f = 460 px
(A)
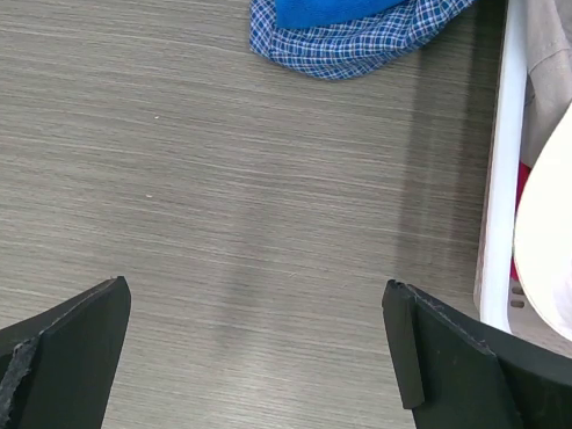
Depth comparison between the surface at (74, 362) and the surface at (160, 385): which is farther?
the surface at (160, 385)
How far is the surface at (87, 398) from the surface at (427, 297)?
95 millimeters
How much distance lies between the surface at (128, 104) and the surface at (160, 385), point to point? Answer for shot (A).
218 millimeters
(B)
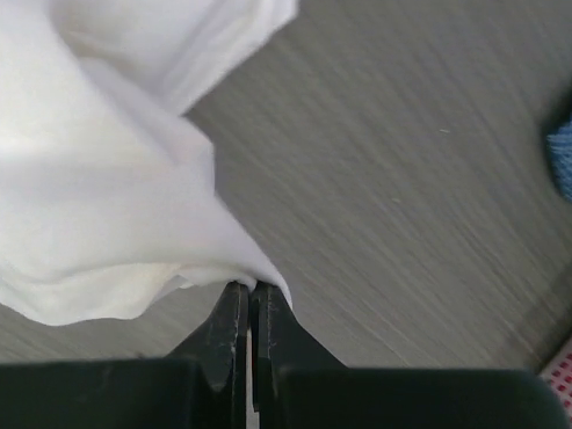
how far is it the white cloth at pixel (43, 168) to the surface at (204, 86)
144 millimeters
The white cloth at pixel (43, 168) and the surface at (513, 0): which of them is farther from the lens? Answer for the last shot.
the surface at (513, 0)
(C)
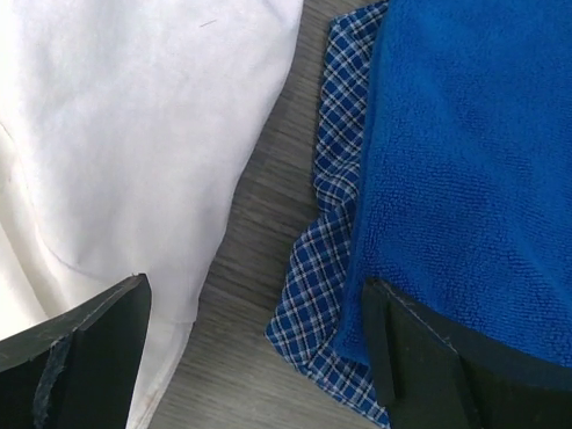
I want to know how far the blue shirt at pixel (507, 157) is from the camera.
151 millimeters
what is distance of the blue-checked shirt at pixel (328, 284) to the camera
158 millimeters
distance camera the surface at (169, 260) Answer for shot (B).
143 millimeters
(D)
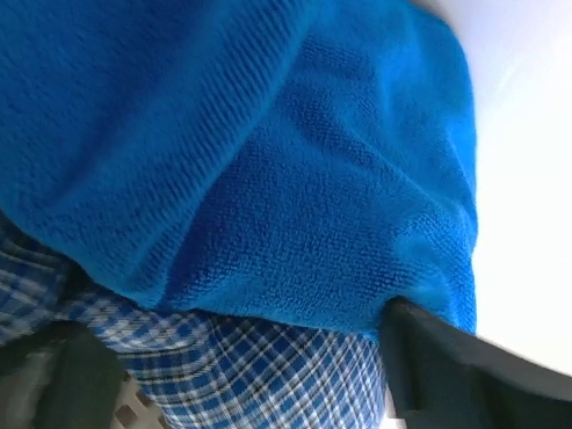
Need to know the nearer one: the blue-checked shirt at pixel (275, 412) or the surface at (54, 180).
the surface at (54, 180)
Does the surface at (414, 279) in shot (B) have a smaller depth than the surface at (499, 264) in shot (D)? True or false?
false
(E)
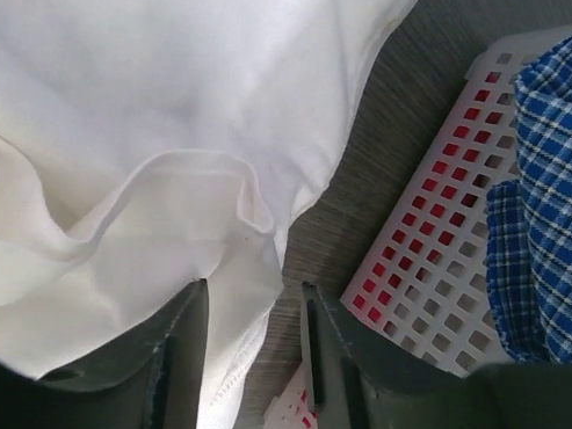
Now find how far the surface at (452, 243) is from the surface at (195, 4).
153 millimeters
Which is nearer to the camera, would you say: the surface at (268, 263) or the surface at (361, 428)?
the surface at (361, 428)
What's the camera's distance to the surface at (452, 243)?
219 millimeters
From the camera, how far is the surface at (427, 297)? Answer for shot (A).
128 millimeters
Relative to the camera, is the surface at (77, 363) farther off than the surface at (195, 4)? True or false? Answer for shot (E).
false
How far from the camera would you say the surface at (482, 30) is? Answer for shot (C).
161 millimeters
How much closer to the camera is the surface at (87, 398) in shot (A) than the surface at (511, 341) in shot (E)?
36 millimeters
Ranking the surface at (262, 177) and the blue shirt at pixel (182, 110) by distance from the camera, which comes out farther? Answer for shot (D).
the surface at (262, 177)
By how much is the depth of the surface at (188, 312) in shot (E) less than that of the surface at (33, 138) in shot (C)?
23 millimeters
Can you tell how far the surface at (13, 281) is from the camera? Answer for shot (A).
331 millimeters
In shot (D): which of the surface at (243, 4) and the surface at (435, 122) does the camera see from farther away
the surface at (435, 122)
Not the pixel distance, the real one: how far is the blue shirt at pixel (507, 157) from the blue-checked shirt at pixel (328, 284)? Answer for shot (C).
72 millimeters
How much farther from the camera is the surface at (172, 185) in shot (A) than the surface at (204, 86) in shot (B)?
78 millimeters
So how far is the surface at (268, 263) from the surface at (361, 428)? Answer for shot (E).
99 millimeters
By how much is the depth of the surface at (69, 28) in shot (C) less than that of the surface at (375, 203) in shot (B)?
204 millimeters
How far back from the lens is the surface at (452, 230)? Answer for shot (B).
372 millimeters
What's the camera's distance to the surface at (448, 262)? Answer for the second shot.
377 millimeters
